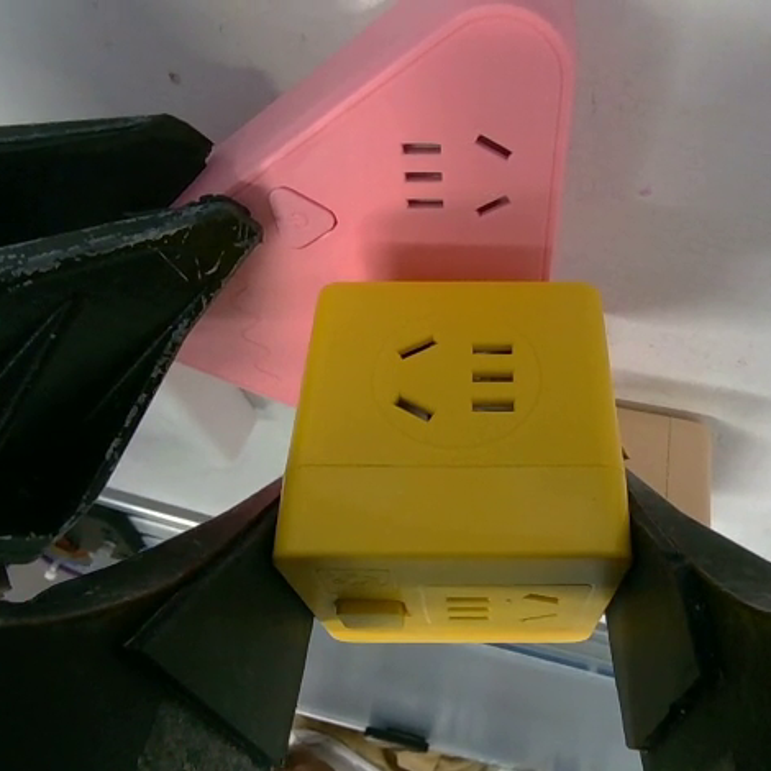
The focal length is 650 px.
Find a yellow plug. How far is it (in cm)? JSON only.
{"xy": [455, 499], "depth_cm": 10.5}
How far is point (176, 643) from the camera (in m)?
0.075
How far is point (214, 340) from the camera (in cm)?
17.0
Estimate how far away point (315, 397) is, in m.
0.115
